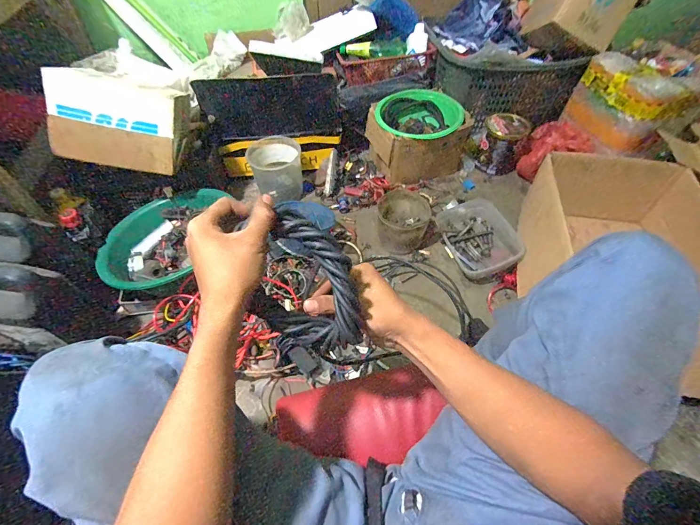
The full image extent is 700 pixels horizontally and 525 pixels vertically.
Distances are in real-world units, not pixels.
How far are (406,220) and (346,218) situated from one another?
193mm

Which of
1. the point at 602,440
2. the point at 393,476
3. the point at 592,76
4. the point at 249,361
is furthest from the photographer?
the point at 592,76

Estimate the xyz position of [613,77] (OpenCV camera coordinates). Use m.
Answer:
(0.719, -0.504, 0.933)

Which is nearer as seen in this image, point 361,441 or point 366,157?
point 361,441

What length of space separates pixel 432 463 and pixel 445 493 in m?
0.047

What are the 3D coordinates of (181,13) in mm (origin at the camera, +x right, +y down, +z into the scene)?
(-526, -779, 1070)

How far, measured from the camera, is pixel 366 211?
1097mm

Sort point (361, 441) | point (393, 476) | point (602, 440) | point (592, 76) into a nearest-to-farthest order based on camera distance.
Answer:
point (602, 440) < point (393, 476) < point (361, 441) < point (592, 76)

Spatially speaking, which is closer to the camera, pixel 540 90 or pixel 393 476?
pixel 393 476

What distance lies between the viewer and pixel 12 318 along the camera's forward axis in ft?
2.099

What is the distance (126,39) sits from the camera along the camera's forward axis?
3.368 feet

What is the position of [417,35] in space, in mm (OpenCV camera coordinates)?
(215, -722, 1091)

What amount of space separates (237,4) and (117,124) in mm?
620

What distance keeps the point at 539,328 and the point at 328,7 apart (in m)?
1.235

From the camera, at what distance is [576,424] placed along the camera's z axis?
34.3 centimetres

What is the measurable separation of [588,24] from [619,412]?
1054mm

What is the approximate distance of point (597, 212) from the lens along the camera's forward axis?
1024 mm

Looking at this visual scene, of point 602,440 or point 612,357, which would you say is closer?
point 602,440

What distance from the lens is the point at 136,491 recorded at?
249mm

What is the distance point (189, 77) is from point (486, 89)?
92.3 centimetres

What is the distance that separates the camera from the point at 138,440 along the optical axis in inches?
11.61

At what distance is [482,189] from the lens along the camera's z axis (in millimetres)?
1162

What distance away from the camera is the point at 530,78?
1037mm
